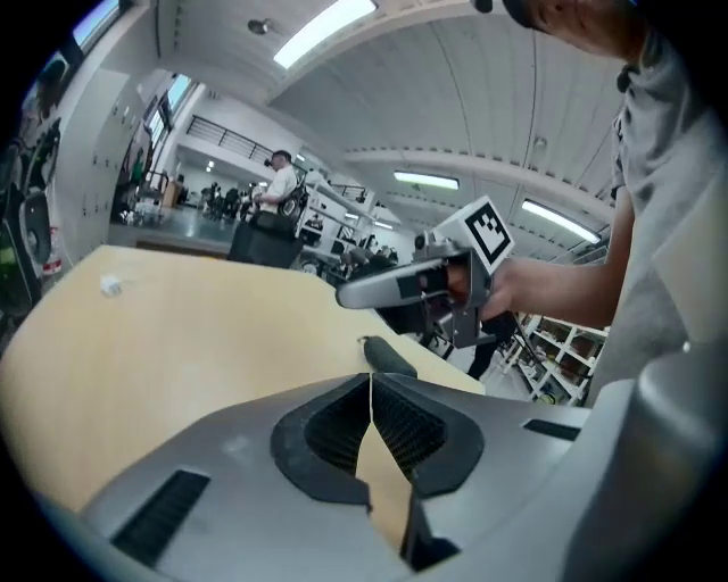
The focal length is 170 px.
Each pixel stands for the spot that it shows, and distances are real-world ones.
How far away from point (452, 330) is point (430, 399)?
0.122m

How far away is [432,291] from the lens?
162 millimetres

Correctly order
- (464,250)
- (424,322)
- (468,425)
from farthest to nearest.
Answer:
(424,322) > (464,250) > (468,425)

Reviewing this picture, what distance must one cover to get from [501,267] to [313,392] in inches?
8.30

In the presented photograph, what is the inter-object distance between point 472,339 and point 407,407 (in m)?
0.144

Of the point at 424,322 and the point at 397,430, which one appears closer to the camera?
the point at 397,430

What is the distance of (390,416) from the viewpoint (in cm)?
8.1

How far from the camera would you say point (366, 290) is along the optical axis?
157 millimetres

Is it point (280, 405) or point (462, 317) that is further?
point (462, 317)

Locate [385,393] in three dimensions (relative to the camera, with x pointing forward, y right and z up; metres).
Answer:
(0.087, 0.010, -0.058)

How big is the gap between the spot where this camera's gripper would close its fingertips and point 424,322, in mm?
116

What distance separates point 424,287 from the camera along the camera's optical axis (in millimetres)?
160

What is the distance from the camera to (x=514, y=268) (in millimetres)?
158

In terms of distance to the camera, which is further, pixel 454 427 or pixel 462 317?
pixel 462 317

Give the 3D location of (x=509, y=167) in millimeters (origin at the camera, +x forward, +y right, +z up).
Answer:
(1425, 1689, 1460)

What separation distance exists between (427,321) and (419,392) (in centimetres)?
13.9

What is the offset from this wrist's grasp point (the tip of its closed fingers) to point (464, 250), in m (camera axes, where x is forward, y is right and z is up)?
(0.037, 0.084, 0.091)

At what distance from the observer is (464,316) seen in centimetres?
16.8

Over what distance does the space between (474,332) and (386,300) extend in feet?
0.365

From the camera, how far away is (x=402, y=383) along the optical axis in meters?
0.085

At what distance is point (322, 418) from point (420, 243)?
0.200m

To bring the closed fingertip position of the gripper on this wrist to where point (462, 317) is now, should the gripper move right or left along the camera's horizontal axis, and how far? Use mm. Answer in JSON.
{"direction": "right", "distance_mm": 94}

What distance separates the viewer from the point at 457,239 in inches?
6.23

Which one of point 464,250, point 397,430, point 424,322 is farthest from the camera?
point 424,322

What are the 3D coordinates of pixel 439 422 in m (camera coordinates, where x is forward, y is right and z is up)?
(0.058, 0.030, -0.055)

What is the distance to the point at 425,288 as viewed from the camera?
160mm

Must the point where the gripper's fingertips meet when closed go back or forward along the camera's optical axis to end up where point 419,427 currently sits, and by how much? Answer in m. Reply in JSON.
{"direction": "back", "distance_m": 0.046}
